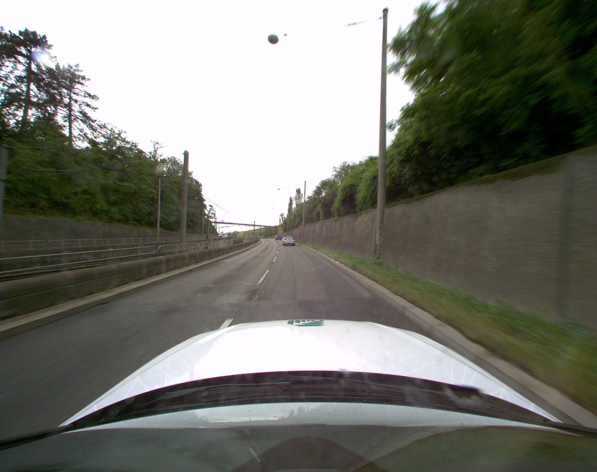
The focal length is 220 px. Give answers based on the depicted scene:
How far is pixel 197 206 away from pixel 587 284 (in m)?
75.3

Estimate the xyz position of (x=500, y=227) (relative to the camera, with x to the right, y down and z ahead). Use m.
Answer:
(3.60, -0.14, 4.07)

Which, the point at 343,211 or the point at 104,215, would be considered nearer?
the point at 343,211

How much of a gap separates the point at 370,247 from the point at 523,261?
22.9 ft

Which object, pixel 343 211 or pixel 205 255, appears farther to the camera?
pixel 343 211

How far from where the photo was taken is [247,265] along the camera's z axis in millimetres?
11272

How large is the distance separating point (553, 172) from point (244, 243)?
78.0 feet

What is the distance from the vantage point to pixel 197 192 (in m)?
79.1

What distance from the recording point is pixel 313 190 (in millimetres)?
35862

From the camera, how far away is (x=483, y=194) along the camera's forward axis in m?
4.51

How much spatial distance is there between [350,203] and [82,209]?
3179cm

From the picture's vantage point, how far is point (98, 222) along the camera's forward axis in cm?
2645

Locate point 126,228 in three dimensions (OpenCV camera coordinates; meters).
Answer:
(-24.57, -0.88, 31.14)

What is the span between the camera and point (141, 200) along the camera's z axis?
39718 mm

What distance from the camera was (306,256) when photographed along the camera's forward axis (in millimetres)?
16069

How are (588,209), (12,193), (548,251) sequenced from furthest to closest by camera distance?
(12,193)
(548,251)
(588,209)

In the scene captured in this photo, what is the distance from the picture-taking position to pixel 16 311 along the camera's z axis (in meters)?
3.98

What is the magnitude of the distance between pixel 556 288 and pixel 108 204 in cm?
4391

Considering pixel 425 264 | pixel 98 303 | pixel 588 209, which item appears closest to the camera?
pixel 588 209

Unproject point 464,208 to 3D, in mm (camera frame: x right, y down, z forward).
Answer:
(3615, -583, 4999)

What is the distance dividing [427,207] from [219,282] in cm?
679

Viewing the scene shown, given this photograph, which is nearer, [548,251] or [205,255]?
[548,251]

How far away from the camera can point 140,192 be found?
35.5m
